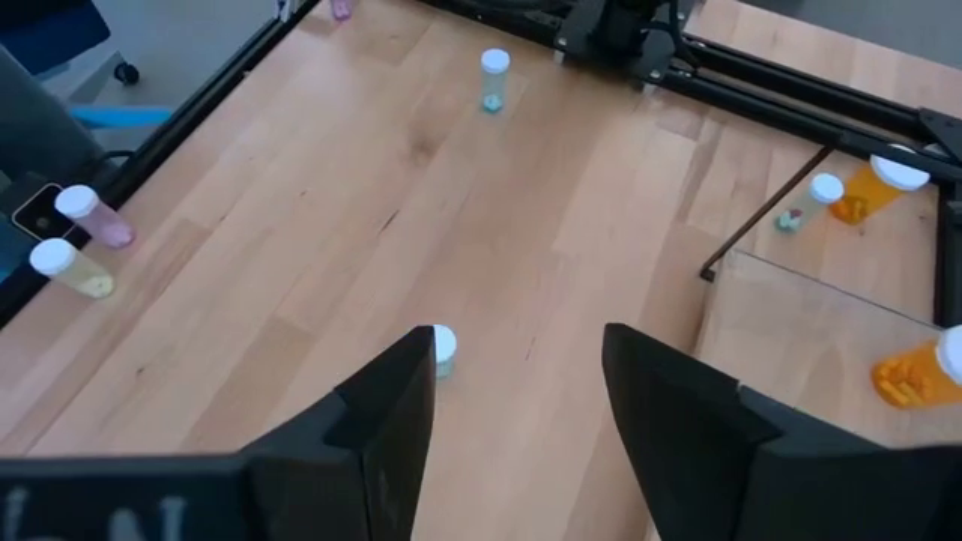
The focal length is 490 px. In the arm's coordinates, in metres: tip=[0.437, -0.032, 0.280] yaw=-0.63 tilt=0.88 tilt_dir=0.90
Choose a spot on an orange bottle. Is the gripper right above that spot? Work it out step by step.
Orange bottle: pixel (917, 376)
Spot straight below the gripper: (474, 479)
Error right in the picture ≈ 0.303 m
Error up in the picture ≈ 0.060 m
Picture right, in the arm's axes = (cos(yaw), sin(yaw)) = (cos(-0.63), sin(-0.63)) = (0.808, -0.589)
Picture up, in the arm's axes = (-sin(yaw), cos(yaw)) = (0.589, 0.808)
Move = error right · picture right + error up · picture up = 0.303 · (0.808, -0.589) + 0.060 · (0.589, 0.808) = (0.280, -0.130) m
New position = tip + move = (0.437, -0.032) + (0.280, -0.130) = (0.717, -0.162) m
Distance to move = √(0.280² + (-0.130)²) = 0.309 m
Lined up (within 0.02 m)? 0.309 ≥ 0.02, so no
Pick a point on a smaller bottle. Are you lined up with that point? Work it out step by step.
Smaller bottle: pixel (827, 188)
Spot straight below the gripper: (474, 479)
Error right in the picture ≈ 0.299 m
Error up in the picture ≈ 0.226 m
Picture right, in the arm's axes = (cos(yaw), sin(yaw)) = (cos(-0.63), sin(-0.63)) = (0.808, -0.589)
Picture up, in the arm's axes = (-sin(yaw), cos(yaw)) = (0.589, 0.808)
Move = error right · picture right + error up · picture up = 0.299 · (0.808, -0.589) + 0.226 · (0.589, 0.808) = (0.375, 0.006) m
New position = tip + move = (0.437, -0.032) + (0.375, 0.006) = (0.812, -0.026) m
Distance to move = √(0.375² + 0.006²) = 0.375 m
Lined up (within 0.02 m)? 0.375 ≥ 0.02, so no
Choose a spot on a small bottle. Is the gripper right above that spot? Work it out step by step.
Small bottle: pixel (57, 262)
Spot straight below the gripper: (474, 479)
Error right in the picture ≈ -0.315 m
Error up in the picture ≈ 0.137 m
Picture right, in the arm's axes = (cos(yaw), sin(yaw)) = (cos(-0.63), sin(-0.63)) = (0.808, -0.589)
Picture up, in the arm's axes = (-sin(yaw), cos(yaw)) = (0.589, 0.808)
Move = error right · picture right + error up · picture up = -0.315 · (0.808, -0.589) + 0.137 · (0.589, 0.808) = (-0.174, 0.296) m
New position = tip + move = (0.437, -0.032) + (-0.174, 0.296) = (0.263, 0.264) m
Distance to move = √((-0.174)² + 0.296²) = 0.343 m
Lined up (within 0.02 m)? 0.343 ≥ 0.02, so no
